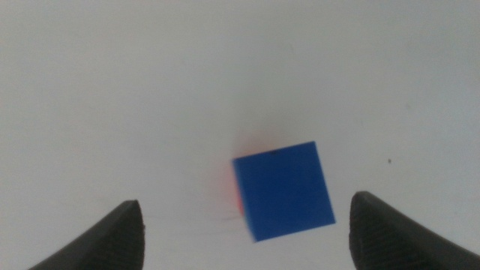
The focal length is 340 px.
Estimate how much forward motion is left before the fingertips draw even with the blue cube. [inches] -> ~3.6 inches
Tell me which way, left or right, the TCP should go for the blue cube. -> right
